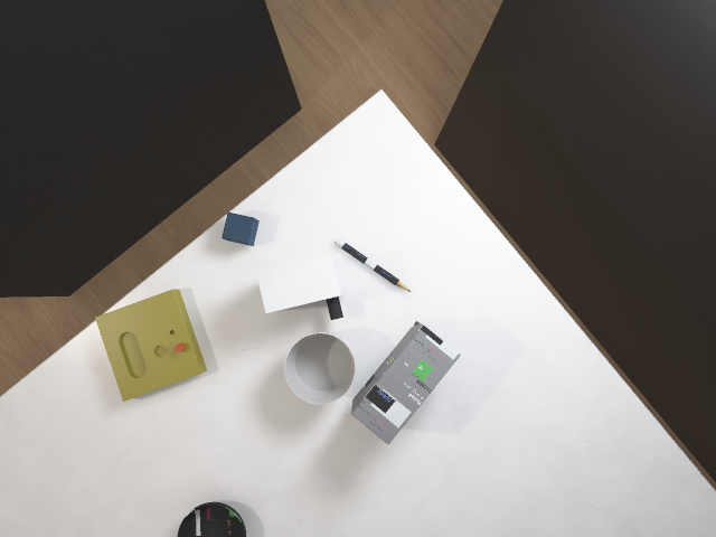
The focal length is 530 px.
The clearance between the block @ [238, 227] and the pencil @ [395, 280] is 107 millimetres.
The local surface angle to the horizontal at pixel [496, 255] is 0 degrees.
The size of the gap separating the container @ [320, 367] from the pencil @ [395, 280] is 100 millimetres.
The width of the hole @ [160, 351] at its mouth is 16 millimetres.
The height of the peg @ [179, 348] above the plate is 8 millimetres.
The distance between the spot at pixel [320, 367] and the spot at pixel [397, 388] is 130 millimetres.
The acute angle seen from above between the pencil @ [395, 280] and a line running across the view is 35 degrees.
